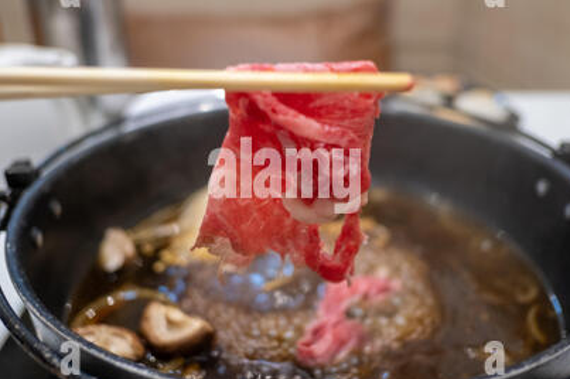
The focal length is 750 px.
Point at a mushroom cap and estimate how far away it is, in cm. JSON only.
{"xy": [173, 328], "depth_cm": 39.7}
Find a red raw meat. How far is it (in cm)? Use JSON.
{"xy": [279, 135], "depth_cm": 33.9}
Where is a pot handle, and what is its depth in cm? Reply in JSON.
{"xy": [14, 320], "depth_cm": 31.3}
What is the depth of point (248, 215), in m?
0.347
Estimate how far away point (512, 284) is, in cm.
46.0
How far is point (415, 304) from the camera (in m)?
0.436
